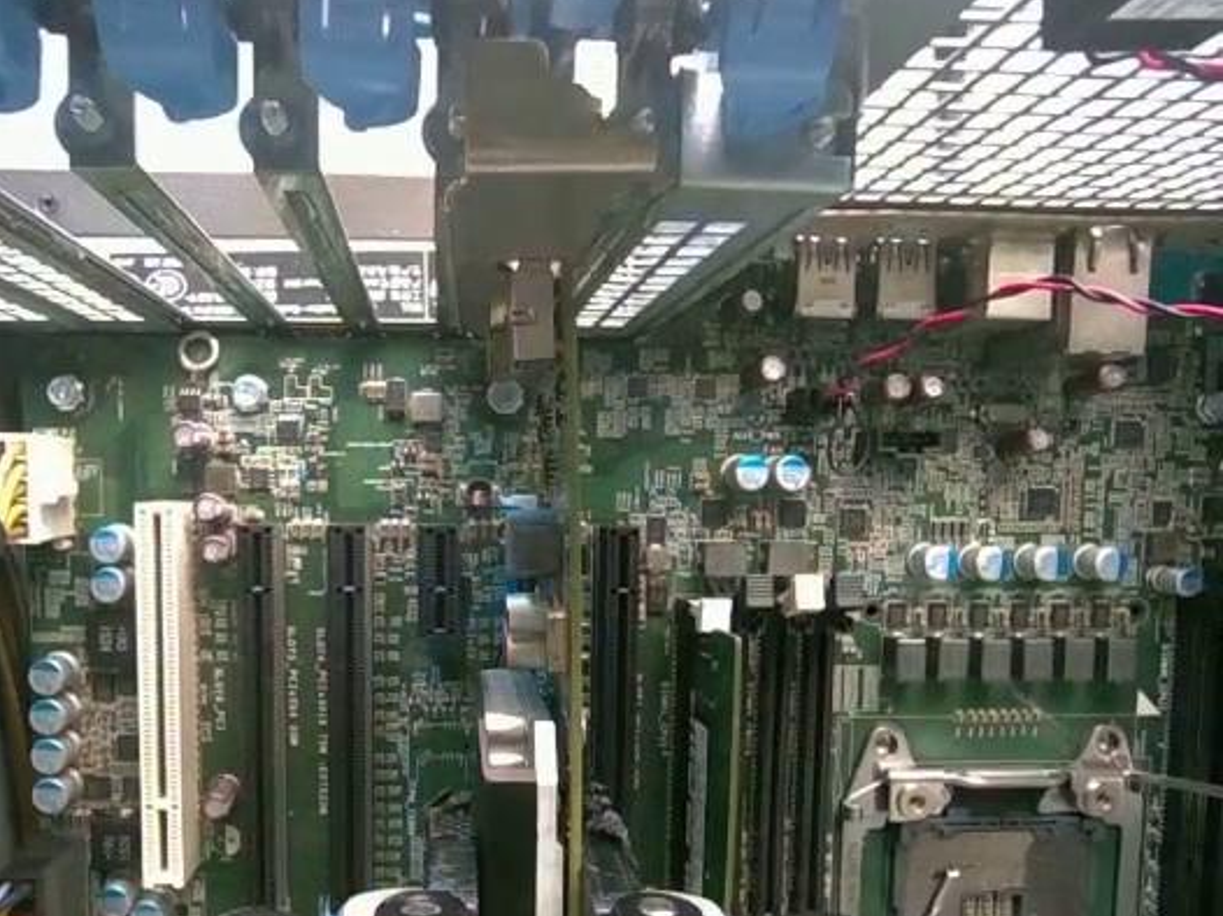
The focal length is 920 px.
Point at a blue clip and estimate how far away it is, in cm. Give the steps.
Position in the image: (180, 43)
Opposite edges: (103, 54), (238, 54)
Size in the image = 238 − 103 = 135 px
Physical size ≈ 1.3 cm
Distance from the camera = focal length × physical size / size in the image = 920 × 1.3 / 135 = 8.9 cm
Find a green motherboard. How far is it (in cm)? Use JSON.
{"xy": [319, 405], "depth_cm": 21.1}
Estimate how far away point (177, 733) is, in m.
0.20
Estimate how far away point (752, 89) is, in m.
0.09
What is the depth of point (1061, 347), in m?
0.19
